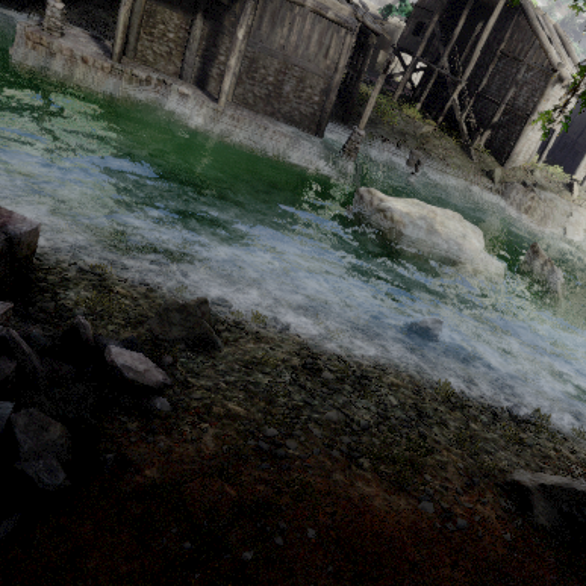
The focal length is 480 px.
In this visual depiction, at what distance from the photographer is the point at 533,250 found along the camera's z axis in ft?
68.6

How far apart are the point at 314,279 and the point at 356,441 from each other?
7848mm

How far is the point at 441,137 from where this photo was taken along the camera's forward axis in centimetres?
3443

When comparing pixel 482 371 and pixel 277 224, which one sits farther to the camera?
pixel 277 224

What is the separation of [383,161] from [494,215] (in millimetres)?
7329

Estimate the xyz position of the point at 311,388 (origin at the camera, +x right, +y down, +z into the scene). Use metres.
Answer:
(0.31, 1.61, 7.98)

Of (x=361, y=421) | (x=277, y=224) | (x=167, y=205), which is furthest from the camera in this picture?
(x=277, y=224)

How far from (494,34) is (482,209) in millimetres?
14906

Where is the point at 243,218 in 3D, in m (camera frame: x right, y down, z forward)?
(-1.62, -2.43, 16.82)

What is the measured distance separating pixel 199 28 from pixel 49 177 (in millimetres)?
13552

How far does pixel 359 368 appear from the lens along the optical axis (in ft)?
30.9

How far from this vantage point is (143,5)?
24.0 m

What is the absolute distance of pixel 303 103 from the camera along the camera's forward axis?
86.0 ft

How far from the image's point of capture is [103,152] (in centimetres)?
1791

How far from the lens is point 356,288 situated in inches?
581

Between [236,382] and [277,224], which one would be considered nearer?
[236,382]

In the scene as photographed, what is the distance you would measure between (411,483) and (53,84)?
2298cm

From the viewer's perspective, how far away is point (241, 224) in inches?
641

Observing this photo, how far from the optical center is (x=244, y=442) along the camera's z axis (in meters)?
5.94

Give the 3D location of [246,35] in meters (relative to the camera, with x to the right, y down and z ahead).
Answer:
(-2.10, -12.05, 24.43)

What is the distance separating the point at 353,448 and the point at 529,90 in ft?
112

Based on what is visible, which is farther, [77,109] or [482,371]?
[77,109]

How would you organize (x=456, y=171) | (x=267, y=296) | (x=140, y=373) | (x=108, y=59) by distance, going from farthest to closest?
(x=456, y=171)
(x=108, y=59)
(x=267, y=296)
(x=140, y=373)
